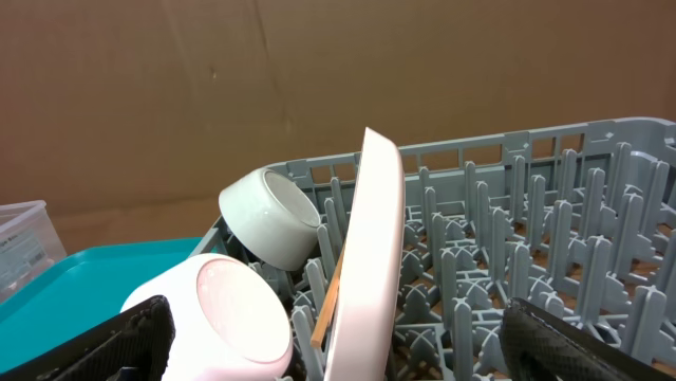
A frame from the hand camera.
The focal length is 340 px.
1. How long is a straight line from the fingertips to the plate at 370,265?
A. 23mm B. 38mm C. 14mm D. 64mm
B
